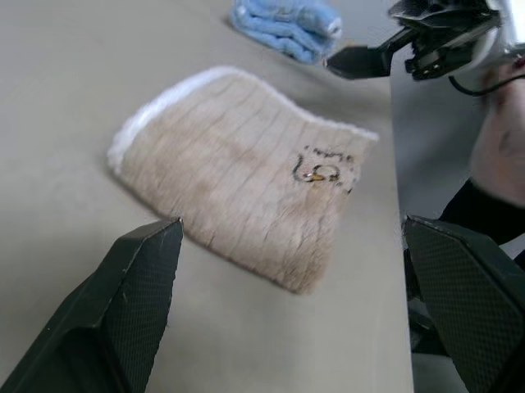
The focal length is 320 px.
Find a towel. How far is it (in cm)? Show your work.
Pixel: (238, 176)
Endpoints: (132, 116), (338, 215)
Apparent span = √((338 - 132)² + (215 - 116)²) = 229 px
Real span ≈ 13.0 cm
Distance = focal length × real span / apparent span = 320 × 13.0 / 229 = 18.2 cm
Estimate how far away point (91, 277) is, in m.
0.065
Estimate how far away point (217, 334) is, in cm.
13.4
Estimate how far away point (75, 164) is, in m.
0.175
